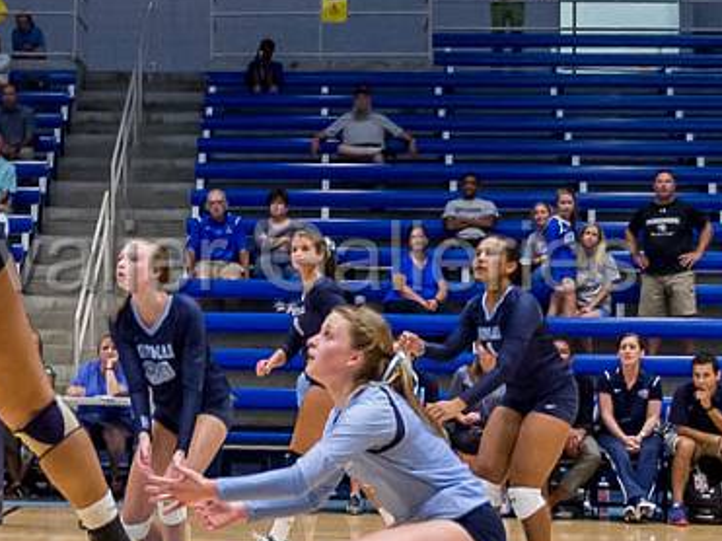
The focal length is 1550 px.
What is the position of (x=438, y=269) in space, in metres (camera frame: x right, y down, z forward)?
(0.70, -0.01, 14.14)

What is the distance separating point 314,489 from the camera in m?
4.34

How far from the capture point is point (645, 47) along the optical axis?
19.7 metres

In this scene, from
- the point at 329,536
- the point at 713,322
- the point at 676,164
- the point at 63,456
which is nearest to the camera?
the point at 63,456

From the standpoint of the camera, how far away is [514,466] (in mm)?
7636

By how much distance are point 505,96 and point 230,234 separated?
520cm

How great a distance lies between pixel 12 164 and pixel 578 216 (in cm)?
578

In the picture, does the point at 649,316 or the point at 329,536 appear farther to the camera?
the point at 649,316

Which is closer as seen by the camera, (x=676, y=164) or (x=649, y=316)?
(x=649, y=316)

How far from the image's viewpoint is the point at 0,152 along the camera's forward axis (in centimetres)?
1579

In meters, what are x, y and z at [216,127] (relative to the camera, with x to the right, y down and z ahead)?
(-1.66, -1.65, 17.79)

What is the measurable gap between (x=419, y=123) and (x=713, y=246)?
150 inches

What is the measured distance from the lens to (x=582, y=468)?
1189 centimetres

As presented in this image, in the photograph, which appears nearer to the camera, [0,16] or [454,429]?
[454,429]

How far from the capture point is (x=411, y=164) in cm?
1680

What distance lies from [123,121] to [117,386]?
548 cm

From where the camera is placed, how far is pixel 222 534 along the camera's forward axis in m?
10.4

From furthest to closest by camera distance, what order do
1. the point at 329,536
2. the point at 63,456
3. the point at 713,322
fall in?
the point at 713,322 → the point at 329,536 → the point at 63,456

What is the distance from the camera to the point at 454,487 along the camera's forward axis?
4.83 meters

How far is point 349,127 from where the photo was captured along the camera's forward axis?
16.9 meters

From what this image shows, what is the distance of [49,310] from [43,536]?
18.0ft

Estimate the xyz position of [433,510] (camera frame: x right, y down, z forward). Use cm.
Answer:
(22, 74, 480)

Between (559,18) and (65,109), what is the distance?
6.60 meters
